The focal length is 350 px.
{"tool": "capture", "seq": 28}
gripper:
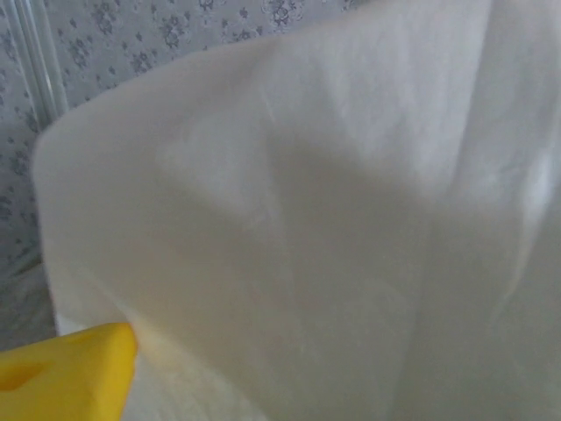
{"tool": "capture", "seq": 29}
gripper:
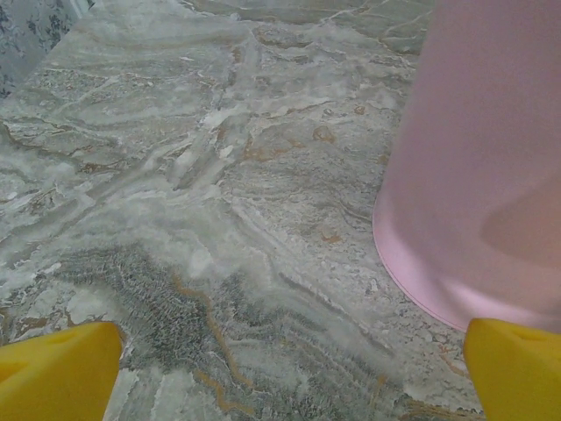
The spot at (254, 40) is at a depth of 11.2 inches.
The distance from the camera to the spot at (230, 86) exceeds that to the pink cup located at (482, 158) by 6.3 inches.
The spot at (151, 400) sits 5.2 inches from the camera.
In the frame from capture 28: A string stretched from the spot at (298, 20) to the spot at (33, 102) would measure 19.9 inches.
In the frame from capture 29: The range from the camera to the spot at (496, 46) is 2.9 inches.
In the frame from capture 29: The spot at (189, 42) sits 11.3 inches from the camera.
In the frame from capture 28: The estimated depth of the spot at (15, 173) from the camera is 24.8 inches.
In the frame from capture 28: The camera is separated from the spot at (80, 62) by 23.8 inches.
